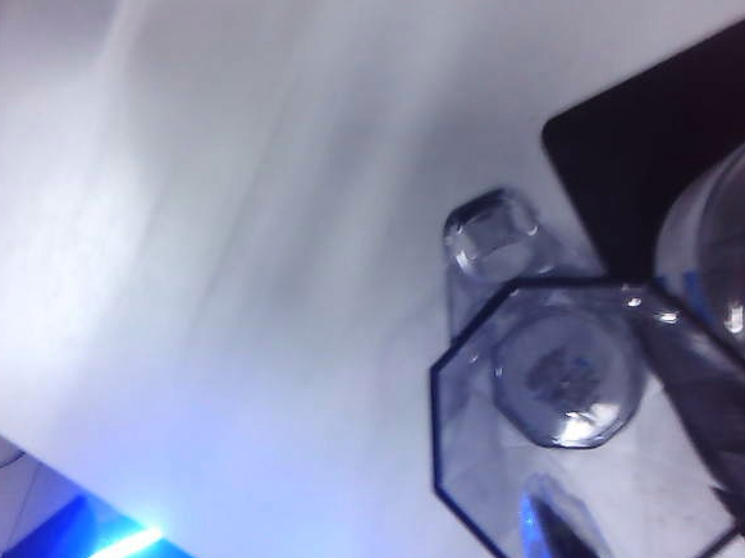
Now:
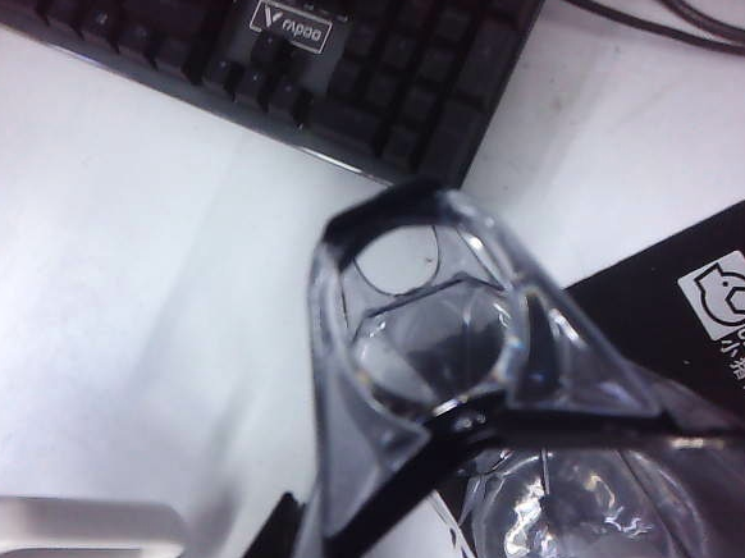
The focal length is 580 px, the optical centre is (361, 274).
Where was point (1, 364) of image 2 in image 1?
[98, 144]
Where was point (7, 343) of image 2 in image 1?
[102, 121]
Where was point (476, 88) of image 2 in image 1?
out of view
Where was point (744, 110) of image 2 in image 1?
out of view
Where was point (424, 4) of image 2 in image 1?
out of view
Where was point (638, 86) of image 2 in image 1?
out of view
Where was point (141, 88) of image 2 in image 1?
out of view
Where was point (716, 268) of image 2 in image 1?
out of view
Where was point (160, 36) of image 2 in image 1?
out of view
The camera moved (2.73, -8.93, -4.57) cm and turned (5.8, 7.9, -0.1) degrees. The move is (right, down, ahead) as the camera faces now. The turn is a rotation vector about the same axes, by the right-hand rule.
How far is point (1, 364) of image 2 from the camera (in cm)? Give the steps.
Same point in image 1: (98, 144)
Lens distortion: small
Corrected for the turn = (98, 144) rotated by (-5.8, -7.9, 0.1) degrees = (1, 197)
Shift in y = 197 - 364 = -167 px
Pixels from centre = 197 - 274 = -77 px
Depth = (focal length · move down - pixels from centre · move ahead) / shift = (580 · (-8.93) - (-77) · (-4.57)) / (-167) = (-5179.4 - 351.89) / (-167) = -5531.29 / (-167) = 33.1 cm
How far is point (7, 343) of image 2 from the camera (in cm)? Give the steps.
Same point in image 1: (102, 121)
Lens distortion: small
Corrected for the turn = (102, 121) rotated by (-5.8, -7.9, 0.1) degrees = (7, 173)
Shift in y = 173 - 343 = -170 px
Pixels from centre = 173 - 274 = -101 px
Depth = (focal length · move down - pixels from centre · move ahead) / shift = (580 · (-8.93) - (-101) · (-4.57)) / (-170) = (-5179.4 - 461.57) / (-170) = -5640.97 / (-170) = 33.2 cm
